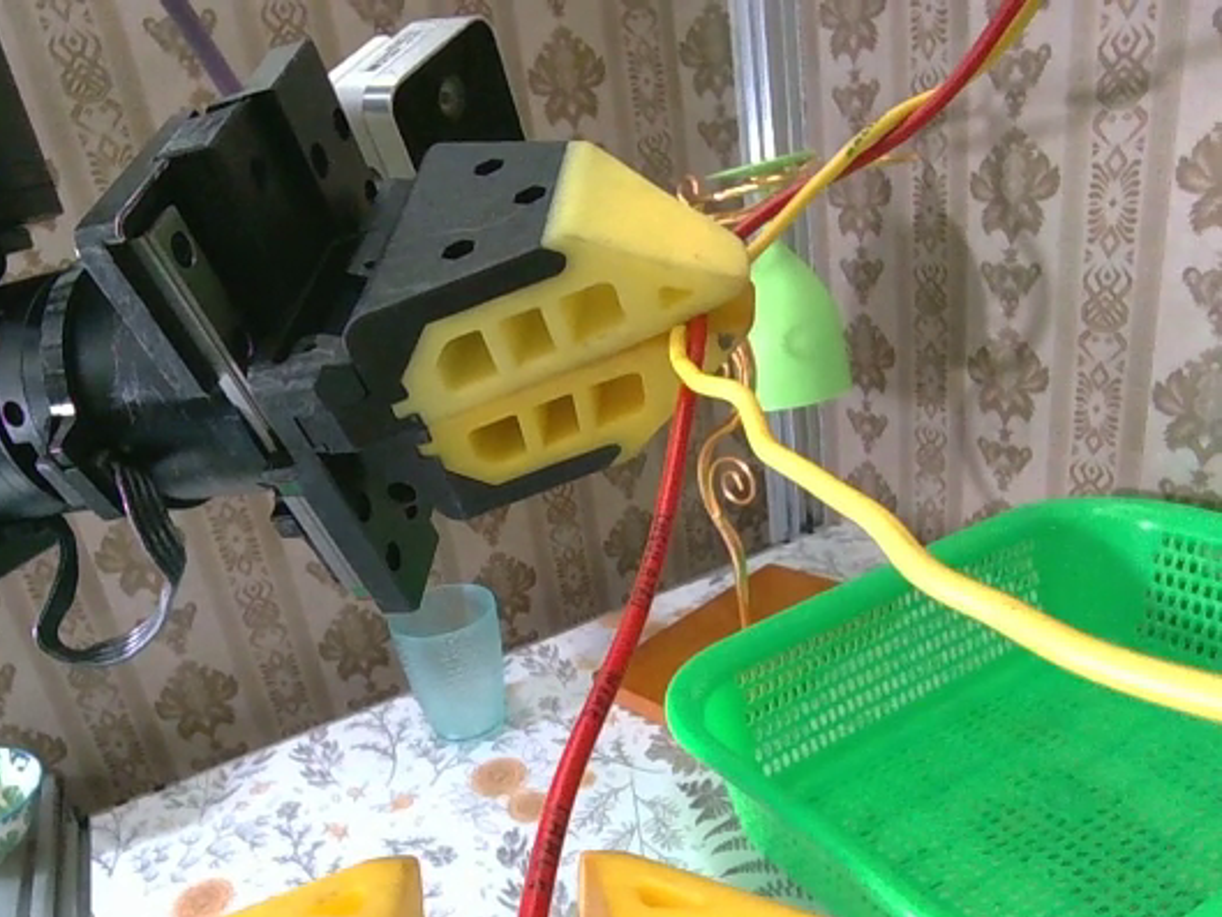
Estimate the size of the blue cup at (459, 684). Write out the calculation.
Real size ≈ 11.1 cm
Opposite edges: (436, 588), (473, 739)
Size in the image = √((473 − 436)² + (739 − 588)²) = 155 px
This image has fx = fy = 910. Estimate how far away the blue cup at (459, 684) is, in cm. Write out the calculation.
Depth = focal length × real size / size in the image = 910 × 11.1 / 155 = 65.2 cm
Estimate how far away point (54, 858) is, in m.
0.63
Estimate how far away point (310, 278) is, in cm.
17.2
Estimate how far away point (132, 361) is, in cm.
17.4
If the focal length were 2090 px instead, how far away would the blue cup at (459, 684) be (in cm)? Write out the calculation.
Depth = focal length × real size / size in the image = 2090 × 11.1 / 155 = 149.7 cm
